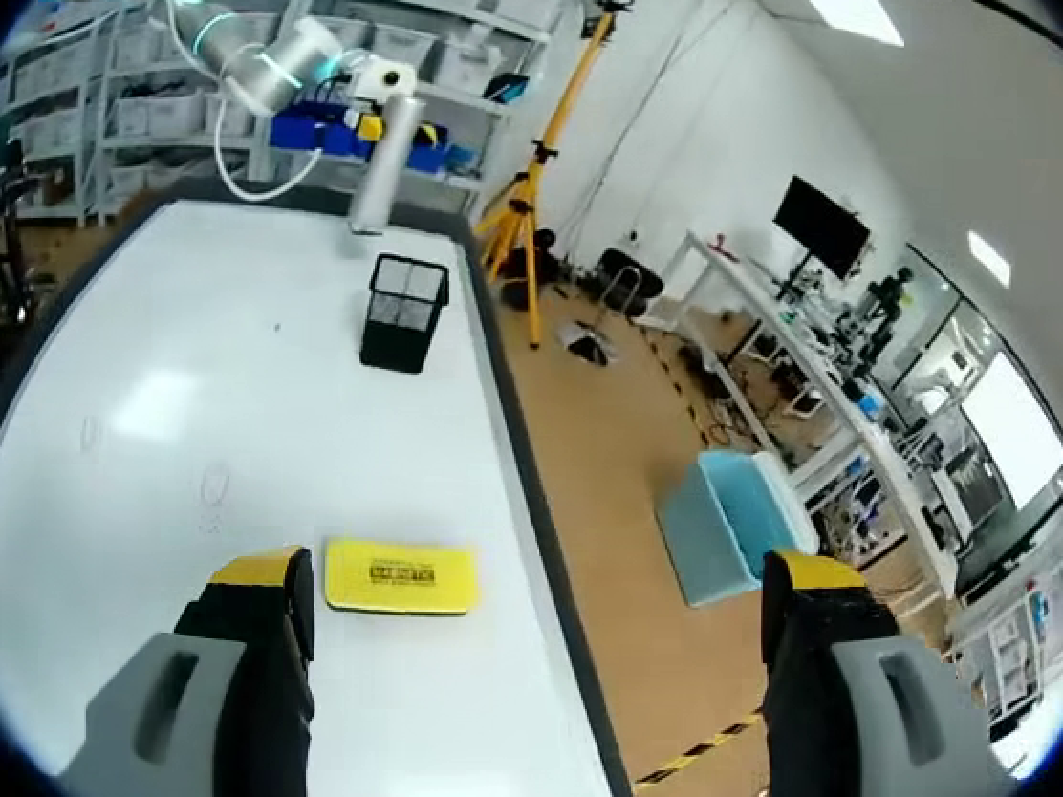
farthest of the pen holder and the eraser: The pen holder.
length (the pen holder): 12 cm.
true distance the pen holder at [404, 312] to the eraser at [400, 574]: 24 cm.
